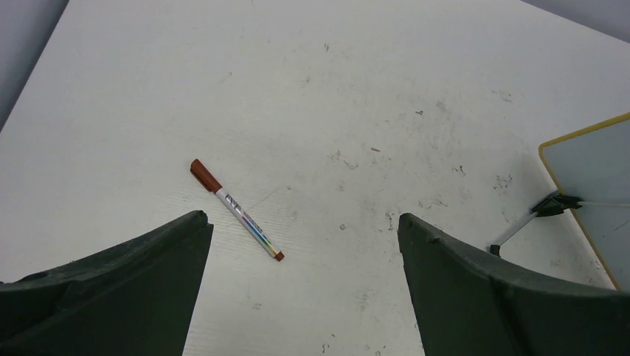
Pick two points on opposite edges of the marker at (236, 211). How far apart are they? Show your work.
Actual size ≈ 14.2 cm
Edges: (191, 162), (280, 260)
Size in pixels = √((280 − 191)² + (260 − 162)²) = 132 px
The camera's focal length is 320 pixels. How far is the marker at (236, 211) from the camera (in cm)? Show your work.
Distance = focal length × actual size / size in pixels = 320 × 14.2 / 132 = 34.4 cm
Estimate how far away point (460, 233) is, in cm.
40.9
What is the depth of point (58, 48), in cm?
35.0
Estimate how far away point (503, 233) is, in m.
0.424
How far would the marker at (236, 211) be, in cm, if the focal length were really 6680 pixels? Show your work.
Distance = focal length × actual size / size in pixels = 6680 × 14.2 / 132 = 718.6 cm
